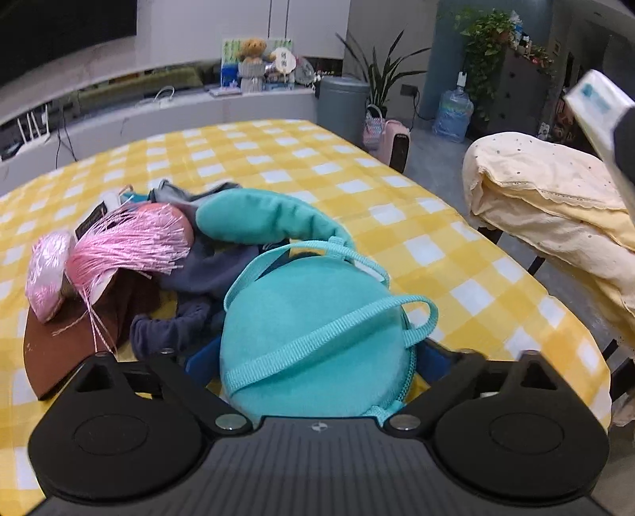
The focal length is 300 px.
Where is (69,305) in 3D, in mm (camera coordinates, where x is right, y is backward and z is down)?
(-166, -144, 28)

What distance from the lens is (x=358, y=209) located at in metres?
0.260

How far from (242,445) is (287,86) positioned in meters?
1.624

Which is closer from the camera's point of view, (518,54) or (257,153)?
(257,153)

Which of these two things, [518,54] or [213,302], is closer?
[213,302]

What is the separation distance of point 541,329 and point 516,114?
289.2cm

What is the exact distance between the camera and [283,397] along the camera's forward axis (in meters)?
0.099

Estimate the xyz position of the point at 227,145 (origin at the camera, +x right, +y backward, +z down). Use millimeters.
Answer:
(-127, -372, -160)

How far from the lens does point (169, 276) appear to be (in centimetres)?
14.3

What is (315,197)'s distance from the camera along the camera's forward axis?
0.890ft

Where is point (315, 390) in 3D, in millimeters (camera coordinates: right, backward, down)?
(-2, -100, 45)

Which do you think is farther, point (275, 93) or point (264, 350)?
point (275, 93)

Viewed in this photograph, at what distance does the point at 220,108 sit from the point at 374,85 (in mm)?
917

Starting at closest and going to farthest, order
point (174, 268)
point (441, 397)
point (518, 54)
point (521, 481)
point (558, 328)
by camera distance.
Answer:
point (521, 481)
point (441, 397)
point (174, 268)
point (558, 328)
point (518, 54)

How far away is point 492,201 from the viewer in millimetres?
377

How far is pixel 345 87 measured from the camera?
117.7cm

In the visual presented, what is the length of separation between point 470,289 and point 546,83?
3424 mm

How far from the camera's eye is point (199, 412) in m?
0.063

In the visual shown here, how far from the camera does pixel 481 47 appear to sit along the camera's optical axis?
162.6 centimetres

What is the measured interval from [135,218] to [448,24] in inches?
99.49

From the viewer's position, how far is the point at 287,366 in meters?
0.102

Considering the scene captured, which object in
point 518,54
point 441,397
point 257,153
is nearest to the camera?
point 441,397

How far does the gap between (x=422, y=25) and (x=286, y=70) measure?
114.0 centimetres
